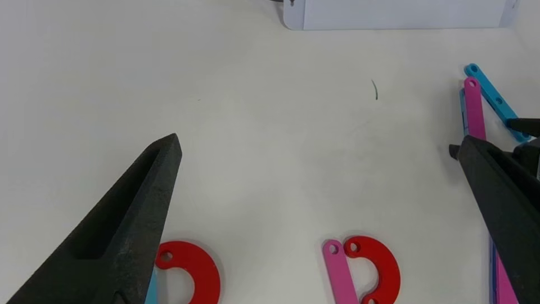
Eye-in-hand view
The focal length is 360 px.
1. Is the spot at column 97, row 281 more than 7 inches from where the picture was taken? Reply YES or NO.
NO
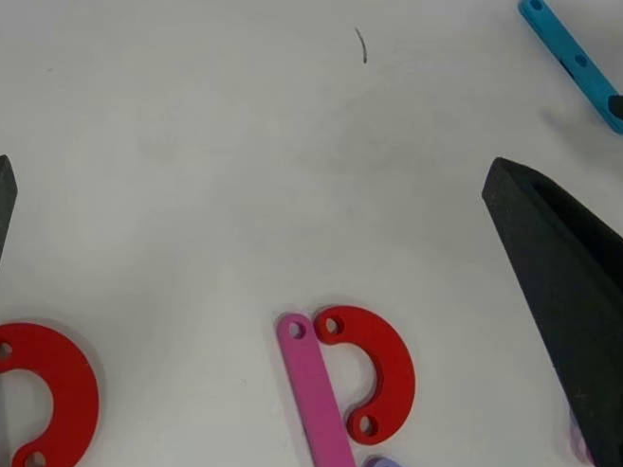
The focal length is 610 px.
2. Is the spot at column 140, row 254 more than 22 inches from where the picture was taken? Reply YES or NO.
NO
